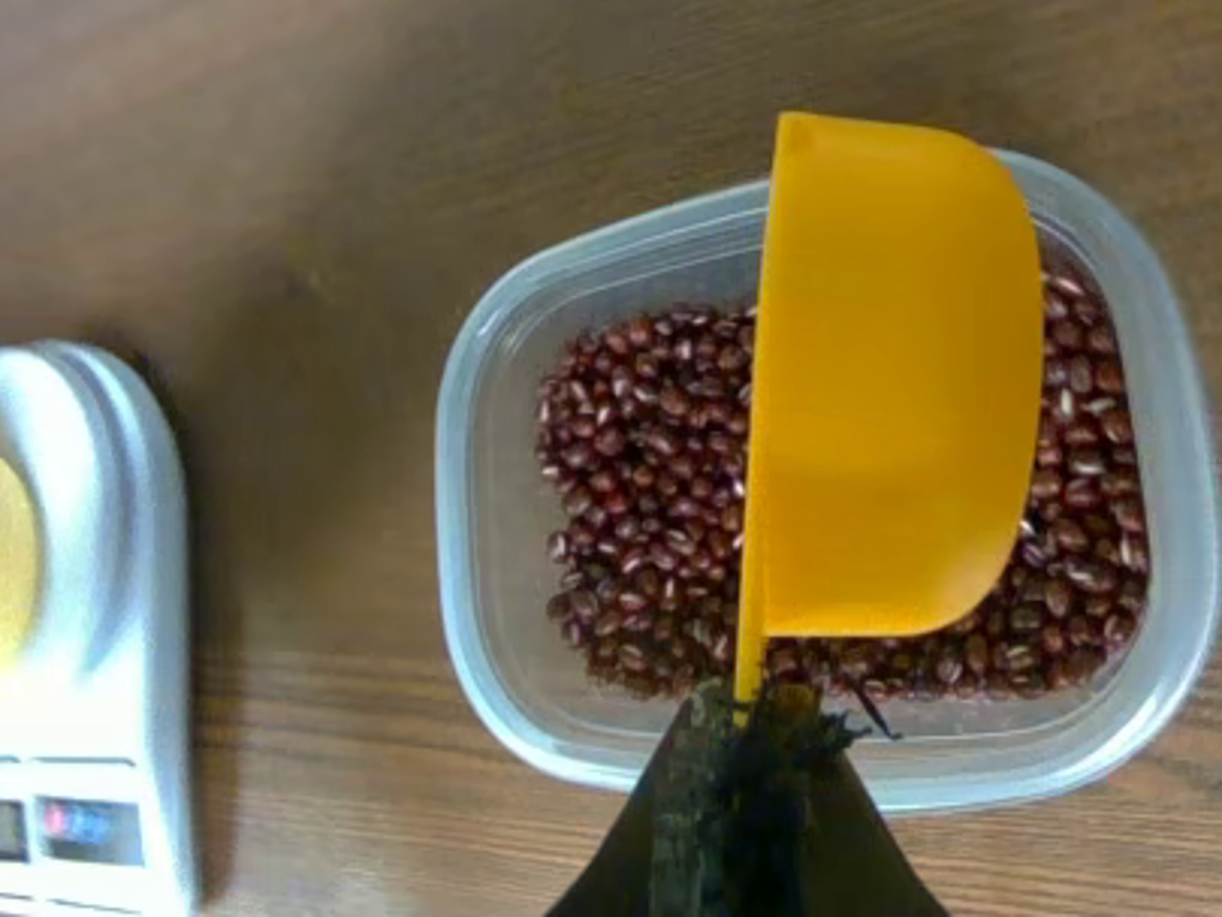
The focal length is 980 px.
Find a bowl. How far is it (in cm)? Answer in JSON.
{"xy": [988, 752], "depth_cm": 16.5}
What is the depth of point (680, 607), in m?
0.23
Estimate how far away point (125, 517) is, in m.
0.36
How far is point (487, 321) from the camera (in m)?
0.22
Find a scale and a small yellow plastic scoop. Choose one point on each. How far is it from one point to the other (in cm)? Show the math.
Scale: pixel (55, 752), depth: about 36.7 cm
Small yellow plastic scoop: pixel (900, 309), depth: about 9.7 cm
Difference in the image plane: about 31.8 cm
Depth difference = 36.7 - 9.7 = 27.0 cm
Straight-line distance = sqrt(difference in the image plane^2 + depth difference^2) = sqrt(31.8^2 + 27.0^2) = 41.7 cm
